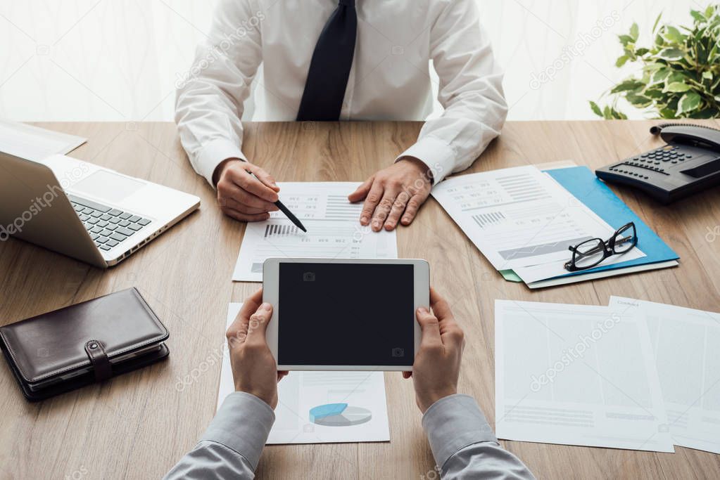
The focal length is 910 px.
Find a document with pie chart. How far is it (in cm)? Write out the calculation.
Position in the image: (322, 404)
Edges: (220, 375), (388, 424)
Span in pixels = √((388 - 220)² + (424 - 375)²) = 175 px
Real span ≈ 20.9 cm
Distance = focal length · real span / span in pixels = 910 · 20.9 / 175 = 108.7 cm
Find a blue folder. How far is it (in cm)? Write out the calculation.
Position in the image: (611, 215)
Edges: (554, 169), (666, 261)
Span in pixels = √((666 - 554)² + (261 - 169)²) = 145 px
Real span ≈ 22.5 cm
Distance = focal length · real span / span in pixels = 910 · 22.5 / 145 = 141.2 cm
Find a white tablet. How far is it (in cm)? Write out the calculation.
Position in the image: (345, 313)
Edges: (273, 313), (428, 306)
Span in pixels = √((428 - 273)² + (313 - 306)²) = 155 px
Real span ≈ 18.3 cm
Distance = focal length · real span / span in pixels = 910 · 18.3 / 155 = 107.4 cm
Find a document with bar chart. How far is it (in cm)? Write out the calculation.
Position in the image: (521, 218)
Edges: (433, 191), (642, 256)
Span in pixels = √((642 - 433)² + (256 - 191)²) = 219 px
Real span ≈ 33.2 cm
Distance = focal length · real span / span in pixels = 910 · 33.2 / 219 = 138.0 cm
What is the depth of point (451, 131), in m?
1.53
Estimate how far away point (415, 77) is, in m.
1.74
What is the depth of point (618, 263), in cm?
128.9
